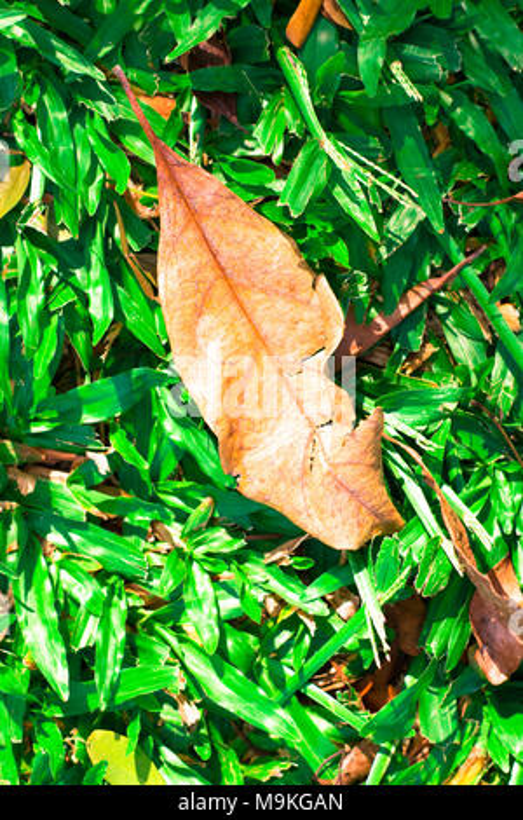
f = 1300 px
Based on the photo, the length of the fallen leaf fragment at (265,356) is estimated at 0.140m.
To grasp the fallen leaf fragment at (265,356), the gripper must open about 0.044m.
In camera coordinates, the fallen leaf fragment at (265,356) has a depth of 0.341m.
